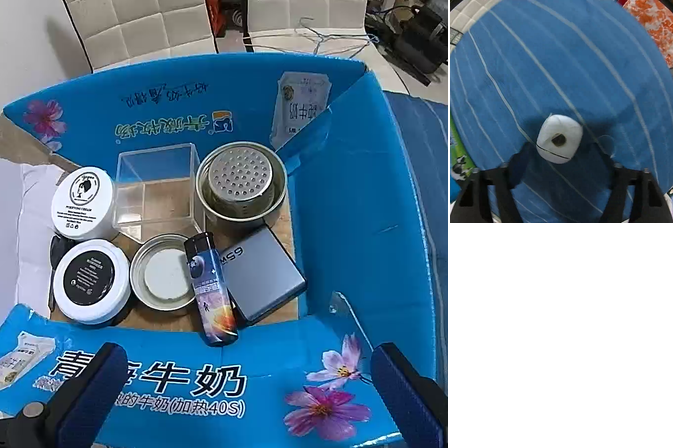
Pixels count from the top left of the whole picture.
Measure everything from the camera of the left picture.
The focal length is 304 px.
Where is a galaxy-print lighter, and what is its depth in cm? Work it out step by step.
Position in the image: (214, 289)
Endpoints: (196, 234), (225, 344)
Size in pixels = √((225 − 196)² + (344 − 234)²) = 114 px
True size ≈ 8.3 cm
Depth = focal length × true size ÷ size in pixels = 304 × 8.3 ÷ 114 = 22.1 cm
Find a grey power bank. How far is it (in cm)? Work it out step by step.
Position in the image: (265, 277)
Endpoints: (237, 243), (278, 309)
Size in pixels = √((278 − 237)² + (309 − 243)²) = 78 px
True size ≈ 5.8 cm
Depth = focal length × true size ÷ size in pixels = 304 × 5.8 ÷ 78 = 22.6 cm
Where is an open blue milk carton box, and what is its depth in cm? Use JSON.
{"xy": [364, 227], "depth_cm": 19.0}
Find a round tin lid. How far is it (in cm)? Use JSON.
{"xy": [164, 273], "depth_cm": 23.9}
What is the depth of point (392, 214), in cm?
16.8
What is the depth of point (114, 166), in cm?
27.0
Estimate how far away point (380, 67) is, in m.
0.705
